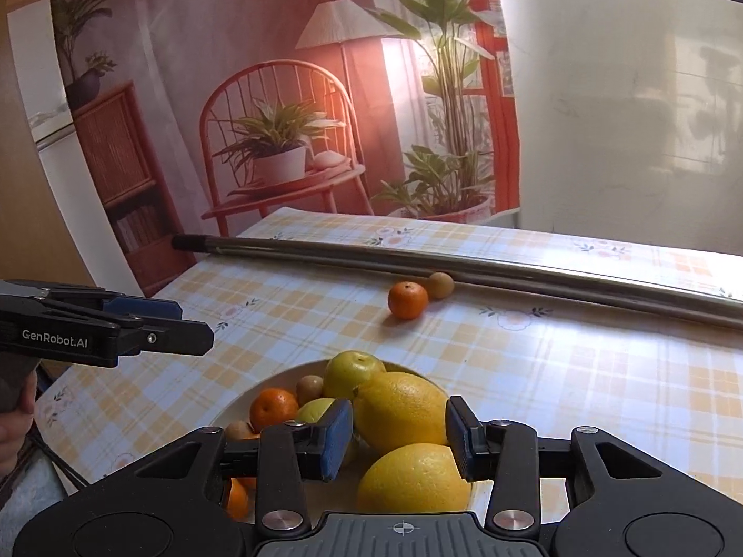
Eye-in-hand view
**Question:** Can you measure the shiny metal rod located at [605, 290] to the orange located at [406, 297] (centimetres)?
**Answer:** Around 18.6 centimetres, point to point.

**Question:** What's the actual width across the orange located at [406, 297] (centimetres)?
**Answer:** Somewhere near 3.8 centimetres.

